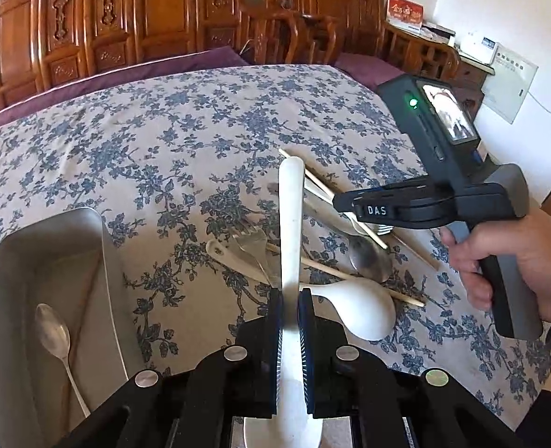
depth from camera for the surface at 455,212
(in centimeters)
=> The surface at 455,212 sits about 15.2 centimeters away.
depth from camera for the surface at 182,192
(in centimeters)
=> The surface at 182,192 sits about 30.8 centimeters away.
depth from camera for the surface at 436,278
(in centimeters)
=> The surface at 436,278 sits about 25.9 centimeters away.
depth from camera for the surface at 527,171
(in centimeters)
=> The surface at 527,171 sits about 120.3 centimeters away.
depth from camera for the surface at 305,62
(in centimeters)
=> The surface at 305,62 sits about 76.7 centimeters away.
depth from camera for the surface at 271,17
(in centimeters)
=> The surface at 271,17 sits about 77.3 centimeters away.
